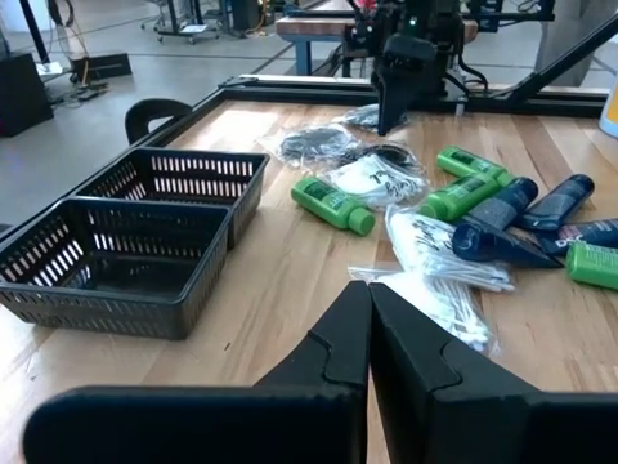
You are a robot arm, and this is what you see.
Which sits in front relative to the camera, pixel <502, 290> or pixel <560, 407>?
Pixel <560, 407> sits closer.

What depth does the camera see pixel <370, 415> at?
Depth: 252mm.

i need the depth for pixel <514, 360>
Maybe 280mm.

